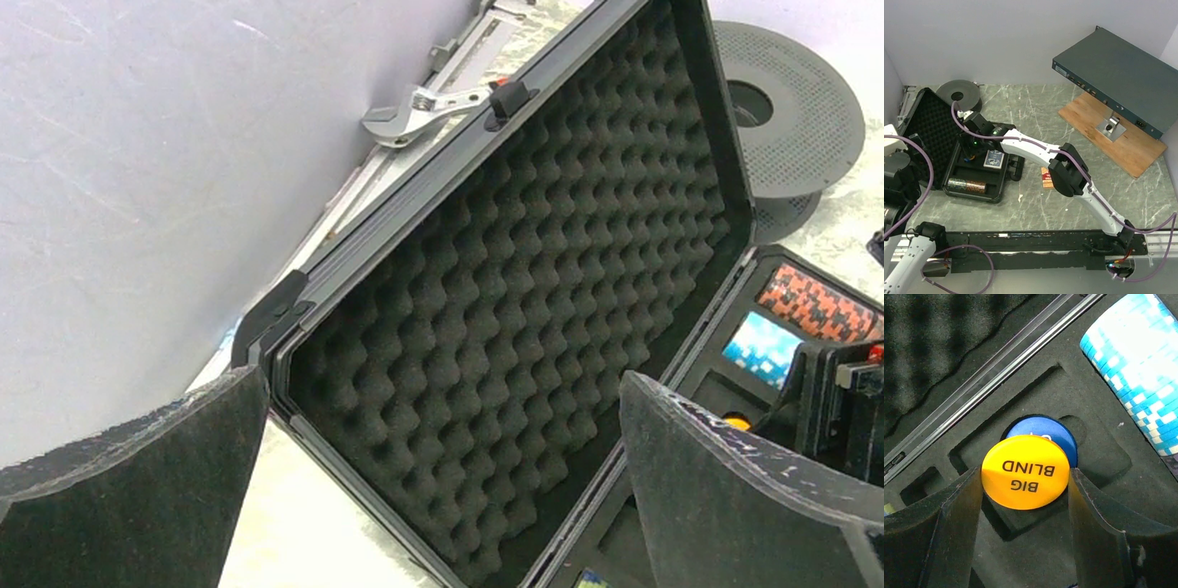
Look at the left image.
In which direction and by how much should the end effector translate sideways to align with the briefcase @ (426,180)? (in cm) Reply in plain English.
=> Something like 1.2 cm left.
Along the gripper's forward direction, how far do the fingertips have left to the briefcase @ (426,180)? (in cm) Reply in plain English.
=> 13.4 cm ahead.
